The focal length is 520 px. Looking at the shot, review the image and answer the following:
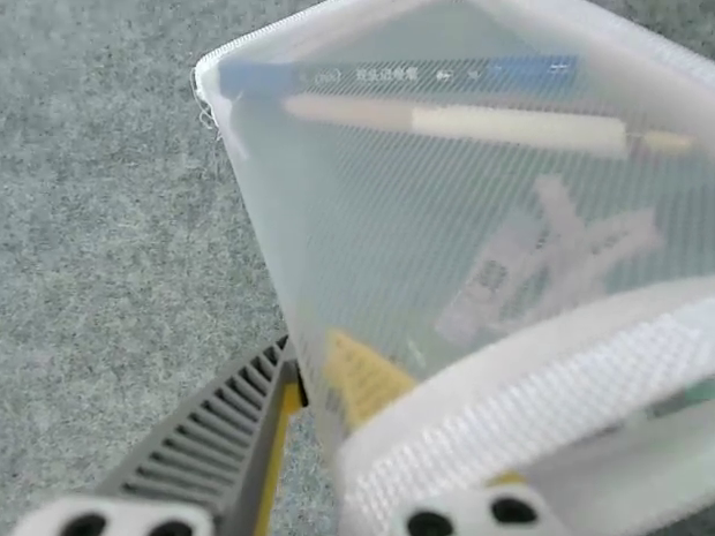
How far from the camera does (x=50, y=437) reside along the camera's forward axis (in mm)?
284

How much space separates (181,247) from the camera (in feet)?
0.94

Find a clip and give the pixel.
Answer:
[562,246]

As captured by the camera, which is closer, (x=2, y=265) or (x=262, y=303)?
(x=262, y=303)

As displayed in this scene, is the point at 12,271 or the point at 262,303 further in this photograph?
the point at 12,271

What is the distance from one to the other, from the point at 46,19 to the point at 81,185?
10.9 cm

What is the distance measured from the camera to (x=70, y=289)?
0.29 metres

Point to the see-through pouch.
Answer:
[446,225]

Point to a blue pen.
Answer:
(399, 74)

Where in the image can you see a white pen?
(479,123)

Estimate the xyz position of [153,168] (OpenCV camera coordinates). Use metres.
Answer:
(-0.115, -0.056, 0.294)

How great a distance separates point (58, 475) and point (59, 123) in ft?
0.65

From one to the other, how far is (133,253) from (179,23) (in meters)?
0.13

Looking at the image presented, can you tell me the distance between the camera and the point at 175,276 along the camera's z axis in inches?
11.16

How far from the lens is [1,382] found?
29.4cm

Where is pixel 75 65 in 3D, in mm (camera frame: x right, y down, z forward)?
(-168, -121, 308)

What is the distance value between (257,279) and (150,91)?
5.03 inches

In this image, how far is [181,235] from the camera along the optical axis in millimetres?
286

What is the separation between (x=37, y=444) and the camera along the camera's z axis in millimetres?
285

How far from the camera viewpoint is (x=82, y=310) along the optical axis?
290 millimetres
